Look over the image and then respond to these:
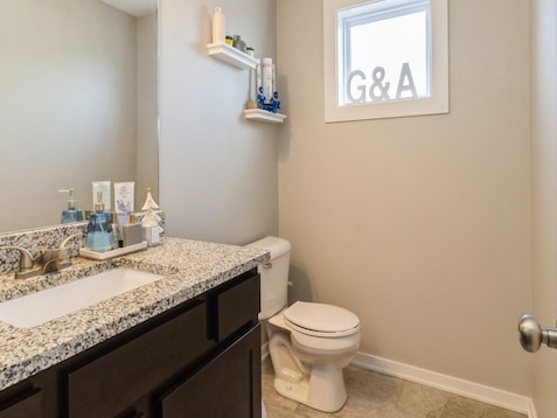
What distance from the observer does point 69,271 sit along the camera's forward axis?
3.42ft

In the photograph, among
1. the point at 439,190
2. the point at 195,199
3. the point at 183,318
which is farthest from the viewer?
the point at 439,190

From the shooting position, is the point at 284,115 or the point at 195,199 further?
the point at 284,115

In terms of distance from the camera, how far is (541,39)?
155 centimetres

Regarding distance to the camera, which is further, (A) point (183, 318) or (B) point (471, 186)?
(B) point (471, 186)

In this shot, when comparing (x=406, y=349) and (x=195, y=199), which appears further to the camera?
(x=406, y=349)

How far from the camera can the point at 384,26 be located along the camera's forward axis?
223 cm

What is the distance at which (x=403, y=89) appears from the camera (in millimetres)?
2170

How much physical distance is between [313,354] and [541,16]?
6.03 ft

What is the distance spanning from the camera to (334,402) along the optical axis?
6.32 ft

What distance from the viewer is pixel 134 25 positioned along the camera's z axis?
139 centimetres

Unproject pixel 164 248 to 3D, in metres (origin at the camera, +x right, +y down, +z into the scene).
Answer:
(-0.44, 0.15, 1.34)

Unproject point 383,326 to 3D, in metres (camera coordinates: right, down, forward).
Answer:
(0.64, 0.71, 2.30)

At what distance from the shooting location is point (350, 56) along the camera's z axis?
2.32 meters

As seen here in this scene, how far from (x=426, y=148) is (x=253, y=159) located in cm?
102

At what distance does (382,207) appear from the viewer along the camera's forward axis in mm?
2224

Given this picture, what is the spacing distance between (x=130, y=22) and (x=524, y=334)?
159cm

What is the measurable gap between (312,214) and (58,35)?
175 cm

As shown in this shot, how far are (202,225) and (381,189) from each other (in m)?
1.11

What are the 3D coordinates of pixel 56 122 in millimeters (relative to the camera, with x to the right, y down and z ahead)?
(-761, -299, 1146)

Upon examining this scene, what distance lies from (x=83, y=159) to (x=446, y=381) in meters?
2.21

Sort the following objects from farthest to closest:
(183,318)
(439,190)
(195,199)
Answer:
(439,190), (195,199), (183,318)

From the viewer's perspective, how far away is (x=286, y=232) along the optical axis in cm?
255
